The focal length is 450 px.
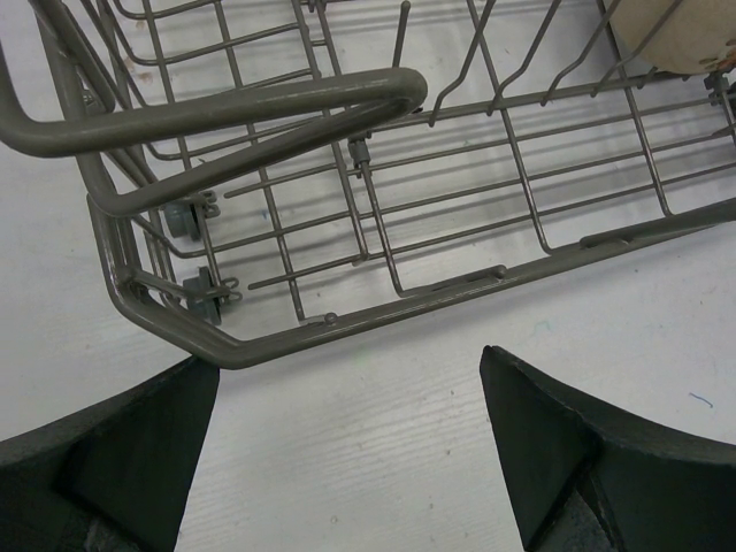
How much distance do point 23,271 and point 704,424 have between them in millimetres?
494

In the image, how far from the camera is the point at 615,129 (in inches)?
14.32

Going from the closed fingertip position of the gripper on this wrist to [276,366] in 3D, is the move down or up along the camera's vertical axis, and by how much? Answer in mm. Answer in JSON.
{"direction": "down", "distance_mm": 31}

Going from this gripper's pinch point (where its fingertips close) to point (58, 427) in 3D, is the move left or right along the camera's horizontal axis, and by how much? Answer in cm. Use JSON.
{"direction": "left", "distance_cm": 5.3}

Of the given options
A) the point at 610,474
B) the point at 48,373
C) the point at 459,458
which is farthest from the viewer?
the point at 459,458

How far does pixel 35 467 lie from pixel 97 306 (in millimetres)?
231

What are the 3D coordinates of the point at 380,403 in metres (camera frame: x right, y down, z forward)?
(0.003, 0.082, 0.299)

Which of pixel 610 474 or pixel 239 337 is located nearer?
pixel 610 474

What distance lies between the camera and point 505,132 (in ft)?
1.118

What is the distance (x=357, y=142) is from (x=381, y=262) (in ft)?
0.272

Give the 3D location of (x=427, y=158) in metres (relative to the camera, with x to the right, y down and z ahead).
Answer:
(0.037, -0.087, 0.322)

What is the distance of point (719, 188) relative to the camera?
38.3 centimetres

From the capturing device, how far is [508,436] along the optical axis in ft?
0.396

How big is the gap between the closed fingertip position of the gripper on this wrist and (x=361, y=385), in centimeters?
15.6

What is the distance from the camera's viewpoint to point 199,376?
0.130 metres

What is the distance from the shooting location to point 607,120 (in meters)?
0.359

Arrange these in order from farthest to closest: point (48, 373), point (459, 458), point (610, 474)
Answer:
1. point (459, 458)
2. point (48, 373)
3. point (610, 474)

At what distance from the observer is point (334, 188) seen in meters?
0.306

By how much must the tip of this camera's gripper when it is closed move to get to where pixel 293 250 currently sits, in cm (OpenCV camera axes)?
(-4.6, -4.4, 14.9)

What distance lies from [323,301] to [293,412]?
0.073m

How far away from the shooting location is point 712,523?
0.179 feet

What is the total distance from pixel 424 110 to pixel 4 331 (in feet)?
0.981

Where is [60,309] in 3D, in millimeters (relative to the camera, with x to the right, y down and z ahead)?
(-185, 18, 260)

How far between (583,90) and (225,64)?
0.267 meters

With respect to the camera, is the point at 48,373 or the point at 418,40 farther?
the point at 418,40

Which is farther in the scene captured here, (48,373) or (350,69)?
(350,69)

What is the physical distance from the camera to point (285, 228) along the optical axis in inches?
11.70
